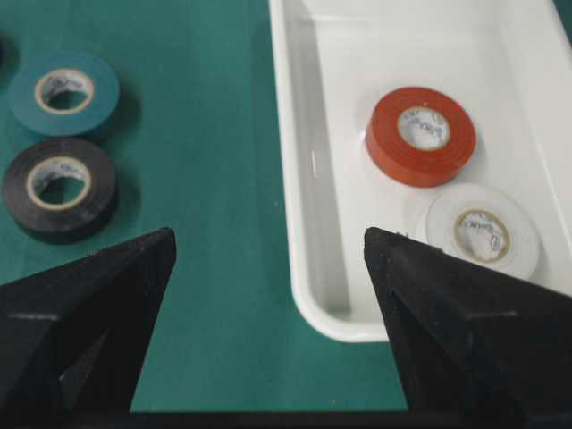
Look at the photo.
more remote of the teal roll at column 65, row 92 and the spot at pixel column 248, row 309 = the teal roll at column 65, row 92
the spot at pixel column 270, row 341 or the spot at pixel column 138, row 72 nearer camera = the spot at pixel column 270, row 341
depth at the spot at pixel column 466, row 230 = 36.8 cm
